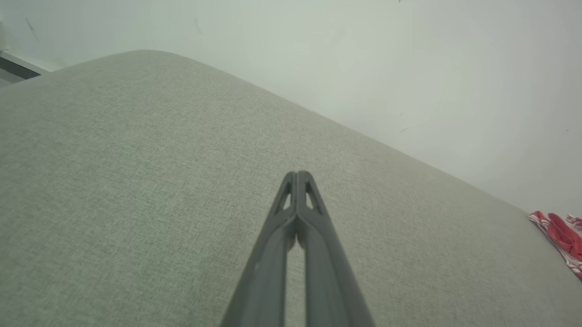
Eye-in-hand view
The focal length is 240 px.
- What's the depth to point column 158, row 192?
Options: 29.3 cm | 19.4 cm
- 19.4 cm
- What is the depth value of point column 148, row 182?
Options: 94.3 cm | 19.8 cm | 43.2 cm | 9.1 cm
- 19.8 cm
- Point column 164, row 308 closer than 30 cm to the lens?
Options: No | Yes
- Yes
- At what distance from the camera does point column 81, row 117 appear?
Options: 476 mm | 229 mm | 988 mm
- 229 mm
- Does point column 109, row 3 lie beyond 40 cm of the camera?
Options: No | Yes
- Yes
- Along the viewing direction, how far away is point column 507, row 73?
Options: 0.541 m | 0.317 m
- 0.541 m
